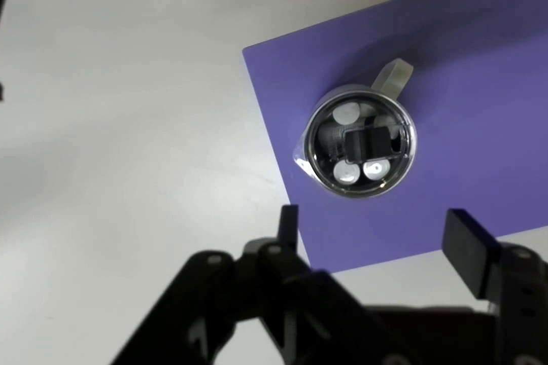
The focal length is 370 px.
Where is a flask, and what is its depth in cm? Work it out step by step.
Position in the image: (347, 172)
Edges: (335, 193), (401, 59)
Apparent size = √((401 − 335)² + (193 − 59)²) = 149 px
True size ≈ 12.2 cm
Distance = focal length × true size / apparent size = 370 × 12.2 / 149 = 30.3 cm
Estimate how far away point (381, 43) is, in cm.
35.3
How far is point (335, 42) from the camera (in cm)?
35.5
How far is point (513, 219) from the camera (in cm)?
40.1
